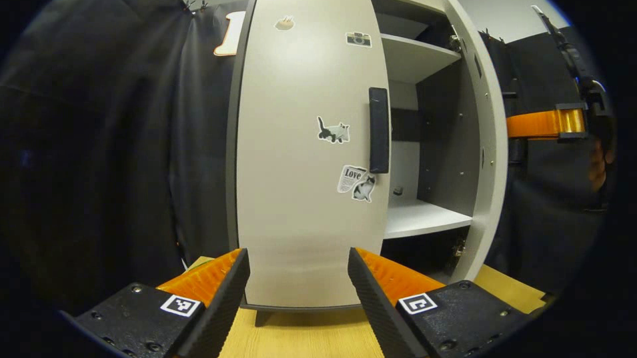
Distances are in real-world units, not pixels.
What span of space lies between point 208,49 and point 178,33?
0.178 metres

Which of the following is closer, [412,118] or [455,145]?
[455,145]

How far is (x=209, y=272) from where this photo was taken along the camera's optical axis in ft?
0.346

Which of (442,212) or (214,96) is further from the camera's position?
(214,96)

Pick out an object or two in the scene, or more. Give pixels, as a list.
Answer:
- table [304, 349]

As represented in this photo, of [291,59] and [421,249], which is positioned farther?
[421,249]

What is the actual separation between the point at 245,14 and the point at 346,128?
31.6 cm

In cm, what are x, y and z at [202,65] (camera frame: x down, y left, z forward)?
(-49.2, 44.4, 63.3)

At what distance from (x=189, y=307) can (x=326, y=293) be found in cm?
35.7

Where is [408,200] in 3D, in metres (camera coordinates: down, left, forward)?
(0.085, -0.297, 0.668)

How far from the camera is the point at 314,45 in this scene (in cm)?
29.8

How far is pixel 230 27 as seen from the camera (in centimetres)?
61.0

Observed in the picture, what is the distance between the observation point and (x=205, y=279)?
9.7cm

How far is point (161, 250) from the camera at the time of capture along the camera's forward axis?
0.608 metres

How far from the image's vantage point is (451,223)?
0.394 metres

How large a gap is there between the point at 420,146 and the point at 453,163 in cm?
18.5

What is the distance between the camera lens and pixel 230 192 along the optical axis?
1.034 feet

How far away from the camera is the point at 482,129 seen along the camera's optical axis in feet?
1.141
